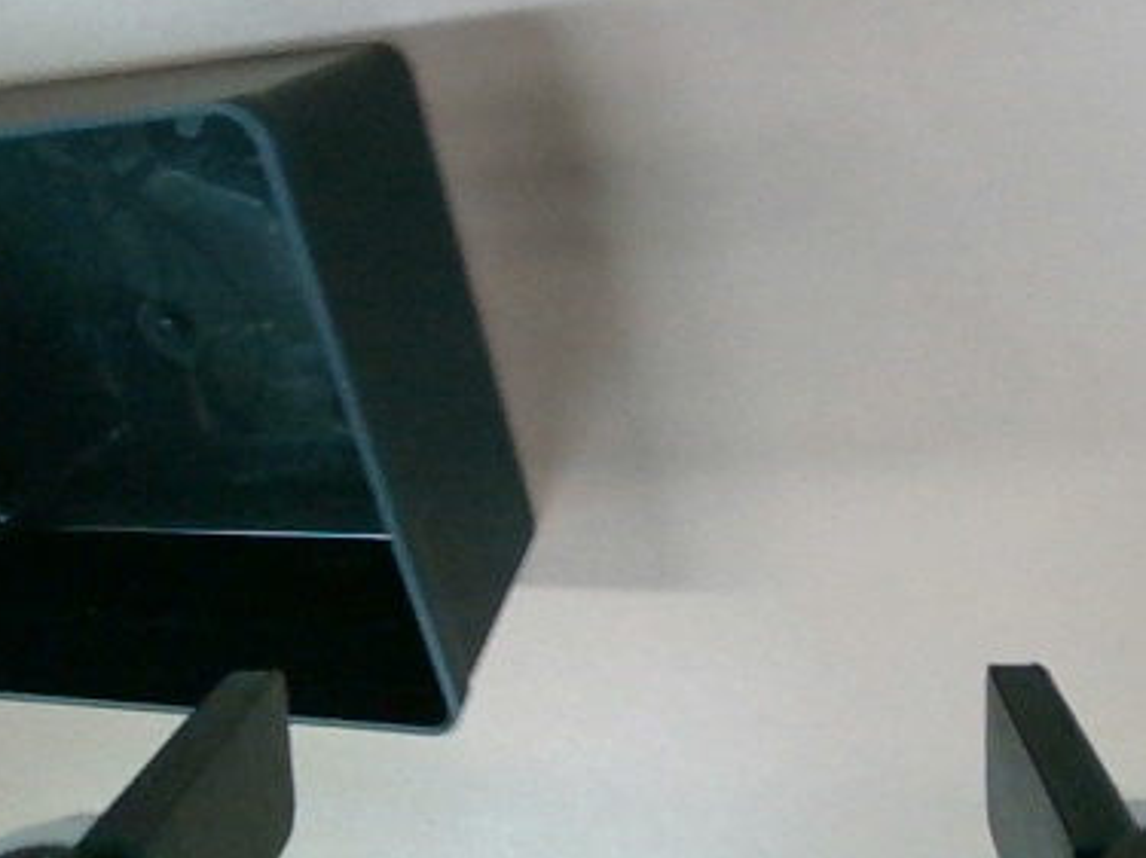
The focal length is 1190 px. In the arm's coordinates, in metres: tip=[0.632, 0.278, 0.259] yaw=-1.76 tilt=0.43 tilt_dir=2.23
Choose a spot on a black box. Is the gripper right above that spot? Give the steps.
Black box: pixel (114, 395)
Where the gripper would land: (905, 104)
Offset right in the image ≈ -0.333 m
Offset up in the image ≈ -0.147 m
Image right, in the arm's axes = (cos(yaw), sin(yaw)) = (cos(-1.76), sin(-1.76)) = (-0.188, -0.982)
Image up, in the arm's axes = (-sin(yaw), cos(yaw)) = (0.982, -0.188)
Move = offset right × image right + offset up × image up = -0.333 × (-0.188, -0.982) + (-0.147) × (0.982, -0.188) = (-0.082, 0.355) m
Goal = tip + move = (0.632, 0.278) + (-0.082, 0.355) = (0.550, 0.633) m
Length of the move = √((-0.082)² + 0.355²) = 0.364 m
Lined up (within 0.02 m)? 0.364 ≥ 0.02, so no
